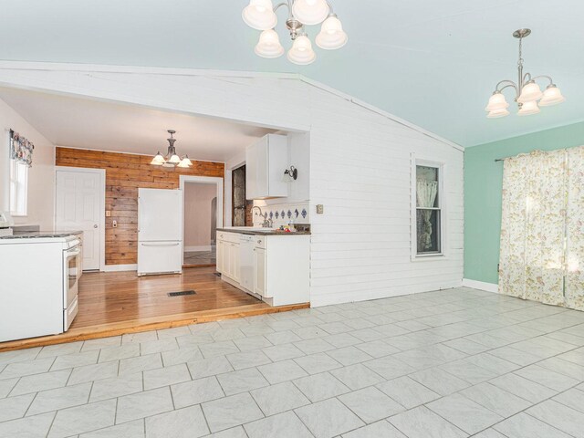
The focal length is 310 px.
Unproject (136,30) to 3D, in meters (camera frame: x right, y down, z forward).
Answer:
(-1.26, -1.53, 2.52)

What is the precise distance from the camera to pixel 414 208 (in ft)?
16.0

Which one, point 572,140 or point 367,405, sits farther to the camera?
point 572,140

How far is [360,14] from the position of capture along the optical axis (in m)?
2.60

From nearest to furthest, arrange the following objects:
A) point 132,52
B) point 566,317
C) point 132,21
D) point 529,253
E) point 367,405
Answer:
point 367,405
point 132,21
point 132,52
point 566,317
point 529,253

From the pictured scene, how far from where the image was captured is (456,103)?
4.04 metres

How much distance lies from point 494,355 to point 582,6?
275cm

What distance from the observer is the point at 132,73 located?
3.12m

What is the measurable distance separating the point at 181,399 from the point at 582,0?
3.84 meters

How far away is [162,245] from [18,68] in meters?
3.79

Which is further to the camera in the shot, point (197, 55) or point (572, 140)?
point (572, 140)

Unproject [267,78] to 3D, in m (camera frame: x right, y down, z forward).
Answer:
(-0.30, -1.72, 3.82)

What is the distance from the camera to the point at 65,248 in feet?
9.39

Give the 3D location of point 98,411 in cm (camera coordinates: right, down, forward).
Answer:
(-113, 112, 181)

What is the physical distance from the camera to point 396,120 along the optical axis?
472cm

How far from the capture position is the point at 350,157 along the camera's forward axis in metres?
4.33

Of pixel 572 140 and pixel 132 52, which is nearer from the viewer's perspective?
pixel 132 52

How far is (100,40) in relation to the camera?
2.59 metres

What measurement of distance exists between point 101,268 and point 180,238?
1.80 meters

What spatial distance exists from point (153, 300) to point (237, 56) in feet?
10.4

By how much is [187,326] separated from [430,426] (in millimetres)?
2447

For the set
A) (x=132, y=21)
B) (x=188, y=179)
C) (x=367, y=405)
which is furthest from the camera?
(x=188, y=179)

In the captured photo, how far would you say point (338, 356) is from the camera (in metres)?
2.57
